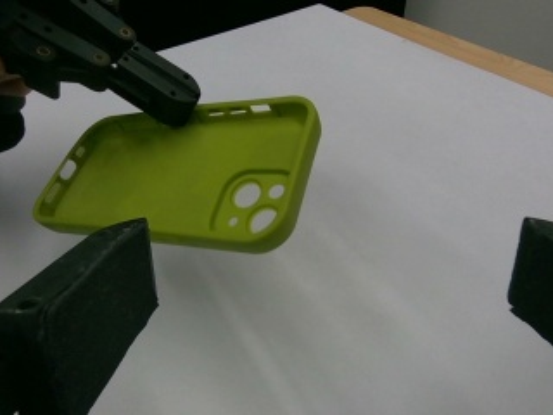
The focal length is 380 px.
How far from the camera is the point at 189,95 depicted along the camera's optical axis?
0.637 feet

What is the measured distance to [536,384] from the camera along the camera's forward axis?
0.593 ft

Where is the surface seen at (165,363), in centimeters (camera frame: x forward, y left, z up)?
(21.1, 6.1, -8.7)

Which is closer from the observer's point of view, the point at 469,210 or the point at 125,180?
the point at 125,180

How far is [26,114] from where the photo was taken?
0.428 metres

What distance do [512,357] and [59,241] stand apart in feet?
1.002

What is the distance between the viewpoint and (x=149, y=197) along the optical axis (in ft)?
0.611

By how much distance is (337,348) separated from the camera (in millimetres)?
206

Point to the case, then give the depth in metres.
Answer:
[182, 177], 0.185 metres

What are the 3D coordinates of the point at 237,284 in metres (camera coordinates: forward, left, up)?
(0.244, 0.025, -0.049)

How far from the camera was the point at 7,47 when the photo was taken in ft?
0.549

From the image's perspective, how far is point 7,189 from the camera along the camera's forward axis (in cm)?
33.6

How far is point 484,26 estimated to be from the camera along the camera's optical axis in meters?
1.353

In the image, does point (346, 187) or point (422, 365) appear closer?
point (422, 365)

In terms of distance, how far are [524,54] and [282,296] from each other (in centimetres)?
151.7

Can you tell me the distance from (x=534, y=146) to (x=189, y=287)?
12.05 inches

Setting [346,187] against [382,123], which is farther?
[382,123]

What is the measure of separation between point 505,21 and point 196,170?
1540mm
